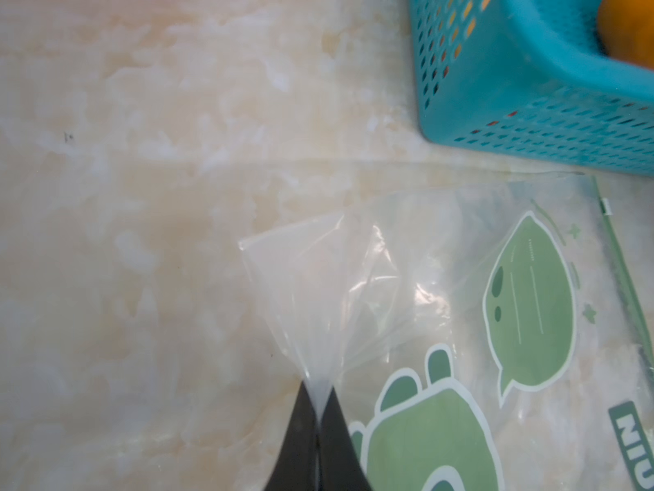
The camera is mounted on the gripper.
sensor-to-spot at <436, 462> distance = 6 inches.
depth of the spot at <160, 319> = 5 inches.
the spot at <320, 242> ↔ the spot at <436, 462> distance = 5 inches.
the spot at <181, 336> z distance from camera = 6 inches.
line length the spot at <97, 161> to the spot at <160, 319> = 3 inches.
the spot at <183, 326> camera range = 6 inches.
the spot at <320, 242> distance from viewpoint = 7 inches.
